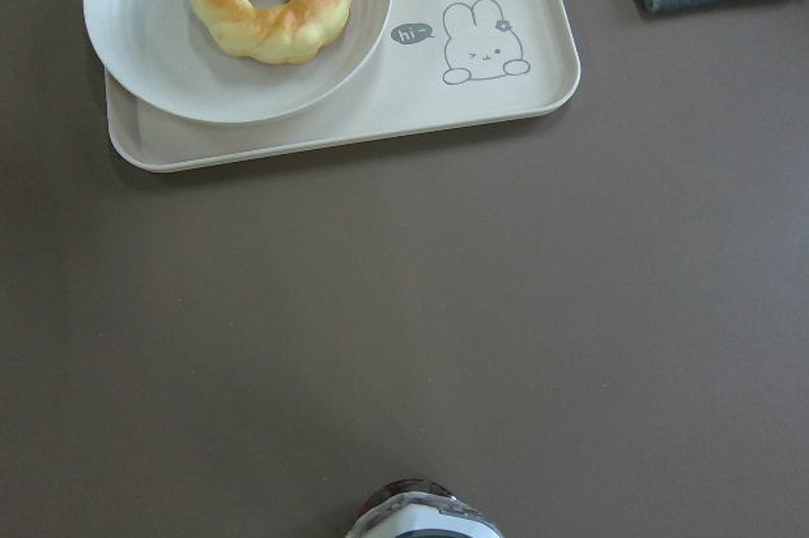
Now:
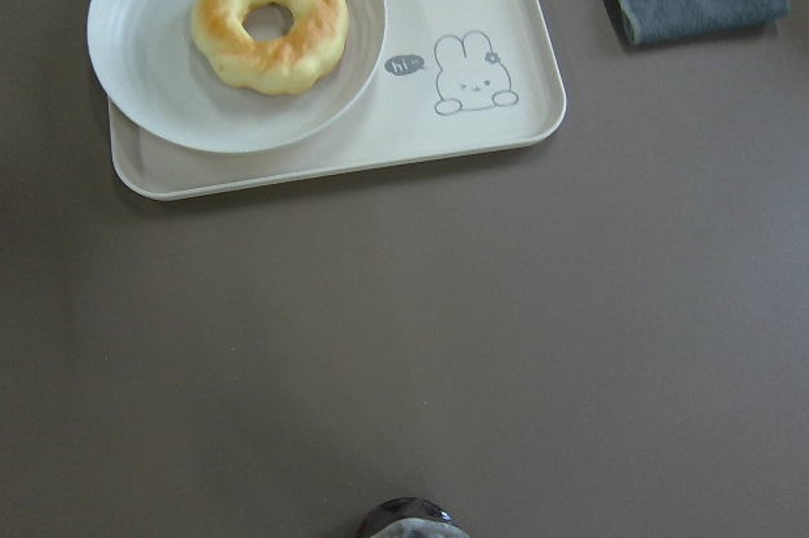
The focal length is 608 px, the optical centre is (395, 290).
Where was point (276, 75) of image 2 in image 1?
[277, 43]
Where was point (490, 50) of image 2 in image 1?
[501, 17]
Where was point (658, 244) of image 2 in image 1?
[676, 218]
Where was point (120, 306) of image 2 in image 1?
[117, 281]
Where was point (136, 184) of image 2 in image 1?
[133, 156]
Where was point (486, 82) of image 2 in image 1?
[497, 51]
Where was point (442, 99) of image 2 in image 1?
[450, 68]
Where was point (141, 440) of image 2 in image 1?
[137, 418]
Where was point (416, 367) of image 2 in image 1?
[421, 345]
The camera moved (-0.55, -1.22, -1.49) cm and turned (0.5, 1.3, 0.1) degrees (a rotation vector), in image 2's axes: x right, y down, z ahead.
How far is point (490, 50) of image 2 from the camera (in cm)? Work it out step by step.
In image 1: (501, 17)
Lens distortion: small
Corrected for the turn = (501, 17) rotated by (-0.5, -1.3, -0.1) degrees = (486, 24)
Parallax in y = 24 - 50 = -26 px
Pixels from centre = 24 - 290 = -266 px
Depth = (focal length × move down - pixels from centre × move ahead) / parallax = (608 × (-1.22) - (-266) × (-1.49)) / (-26) = (-741.76 - 396.34) / (-26) = -1138.1 / (-26) = 43.8 cm
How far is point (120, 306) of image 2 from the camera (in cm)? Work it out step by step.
In image 1: (117, 281)
Lens distortion: small
Corrected for the turn = (117, 281) rotated by (-0.5, -1.3, -0.1) degrees = (100, 287)
Parallax in x = 100 - 120 = -20 px
Pixels from centre = 100 - 395 = -295 px
Depth = (focal length × move right - pixels from centre × move ahead) / parallax = (608 × (-0.55) - (-295) × (-1.49)) / (-20) = (-334.4 - 439.55) / (-20) = -773.95 / (-20) = 38.7 cm
